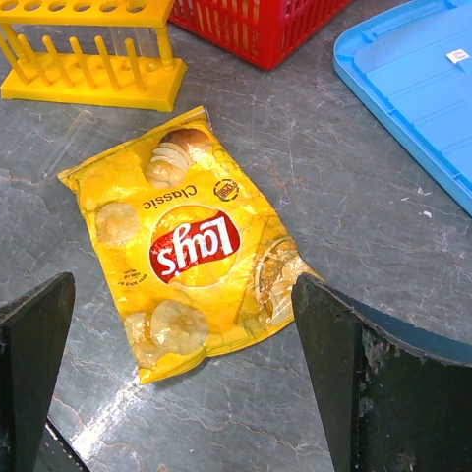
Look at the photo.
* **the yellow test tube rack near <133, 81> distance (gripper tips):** 15 in
